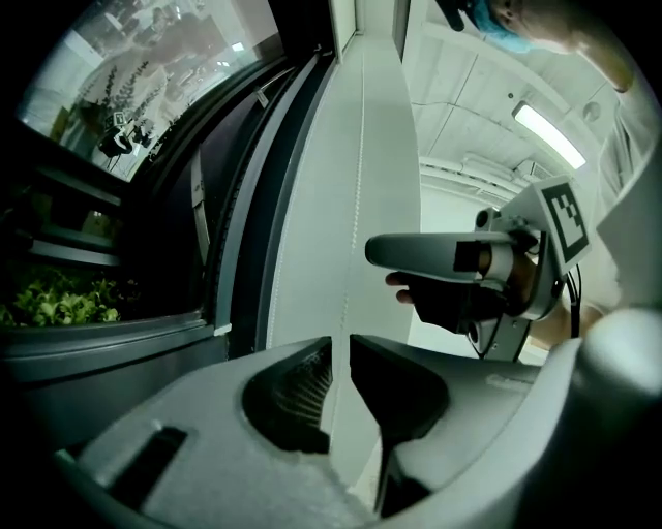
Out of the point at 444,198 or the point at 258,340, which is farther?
the point at 444,198

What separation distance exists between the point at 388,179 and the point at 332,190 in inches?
3.96

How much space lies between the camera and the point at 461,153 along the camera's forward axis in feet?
4.23

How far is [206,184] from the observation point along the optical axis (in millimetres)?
244

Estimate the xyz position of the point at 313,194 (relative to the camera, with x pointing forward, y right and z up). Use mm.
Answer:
(256, -34, 121)

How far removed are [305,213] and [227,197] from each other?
0.410 feet

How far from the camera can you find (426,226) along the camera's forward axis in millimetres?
1676

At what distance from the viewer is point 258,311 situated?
0.706 ft

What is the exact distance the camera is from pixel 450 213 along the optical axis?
164.8cm

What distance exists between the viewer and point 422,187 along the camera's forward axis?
1711 mm

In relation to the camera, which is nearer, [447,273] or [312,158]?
[447,273]

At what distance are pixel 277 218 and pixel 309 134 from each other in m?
0.21

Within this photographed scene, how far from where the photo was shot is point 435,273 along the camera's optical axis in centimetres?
9.3

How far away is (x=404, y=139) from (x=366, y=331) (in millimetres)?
369

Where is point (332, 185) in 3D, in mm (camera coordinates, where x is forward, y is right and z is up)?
(255, -2, 138)

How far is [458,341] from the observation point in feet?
4.91

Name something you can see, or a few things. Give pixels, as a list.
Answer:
- chain strand (356, 206)

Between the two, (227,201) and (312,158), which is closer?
(227,201)
